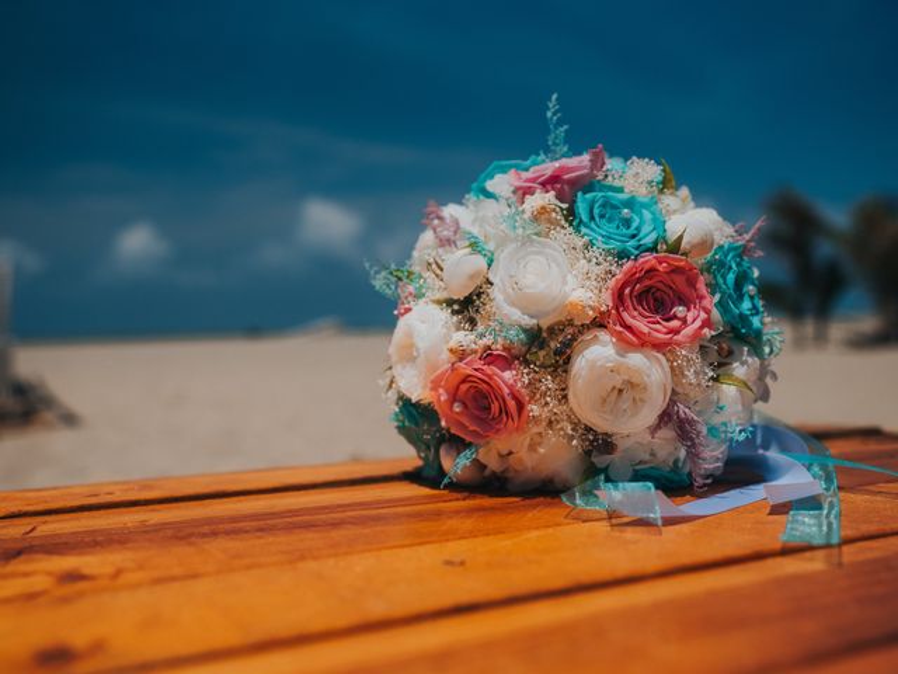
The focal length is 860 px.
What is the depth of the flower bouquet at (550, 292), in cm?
56.0
